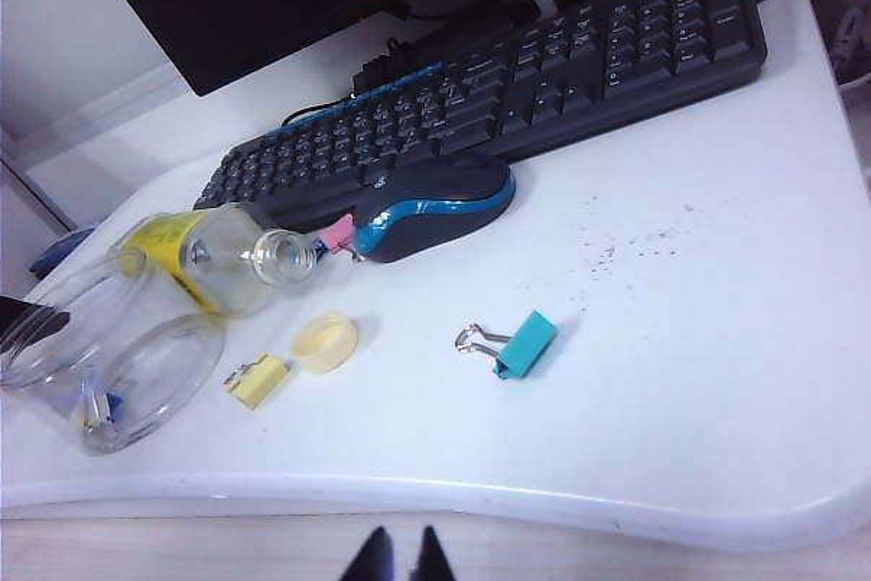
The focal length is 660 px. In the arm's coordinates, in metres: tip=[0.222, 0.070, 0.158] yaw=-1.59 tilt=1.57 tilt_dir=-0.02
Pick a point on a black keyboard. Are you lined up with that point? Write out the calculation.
Black keyboard: pixel (672, 39)
Where the gripper would land, going straight down: below the image
Error right in the image ≈ 0.105 m
Error up in the image ≈ 0.315 m
Image right, in the arm's axes = (cos(yaw), sin(yaw)) = (cos(-1.59), sin(-1.59)) = (-0.019, -1.000)
Image up, in the arm's axes = (-sin(yaw), cos(yaw)) = (1.000, -0.019)
Move = error right · image right + error up · image up = 0.105 · (-0.019, -1.000) + 0.315 · (1.000, -0.019) = (0.313, -0.111) m
New position = tip + move = (0.222, 0.070) + (0.313, -0.111) = (0.535, -0.041) m
Length of the move = √(0.313² + (-0.111)²) = 0.332 m
Lined up (within 0.02 m)? 0.332 ≥ 0.02, so no
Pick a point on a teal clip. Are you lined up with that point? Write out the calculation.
Teal clip: pixel (535, 336)
Where the gripper would land, going straight down: below the image
Error right in the image ≈ -0.001 m
Error up in the image ≈ 0.139 m
Image right, in the arm's axes = (cos(yaw), sin(yaw)) = (cos(-1.59), sin(-1.59)) = (-0.019, -1.000)
Image up, in the arm's axes = (-sin(yaw), cos(yaw)) = (1.000, -0.019)
Move = error right · image right + error up · image up = -0.001 · (-0.019, -1.000) + 0.139 · (1.000, -0.019) = (0.139, -0.002) m
New position = tip + move = (0.222, 0.070) + (0.139, -0.002) = (0.361, 0.068) m
Length of the move = √(0.139² + (-0.002)²) = 0.139 m
Lined up (within 0.02 m)? 0.139 ≥ 0.02, so no
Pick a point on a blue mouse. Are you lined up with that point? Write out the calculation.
Blue mouse: pixel (435, 201)
Where the gripper would land, going straight down: below the image
Error right in the image ≈ -0.040 m
Error up in the image ≈ 0.250 m
Image right, in the arm's axes = (cos(yaw), sin(yaw)) = (cos(-1.59), sin(-1.59)) = (-0.019, -1.000)
Image up, in the arm's axes = (-sin(yaw), cos(yaw)) = (1.000, -0.019)
Move = error right · image right + error up · image up = -0.040 · (-0.019, -1.000) + 0.250 · (1.000, -0.019) = (0.251, 0.035) m
New position = tip + move = (0.222, 0.070) + (0.251, 0.035) = (0.473, 0.105) m
Length of the move = √(0.251² + 0.035²) = 0.253 m
Lined up (within 0.02 m)? 0.253 ≥ 0.02, so no
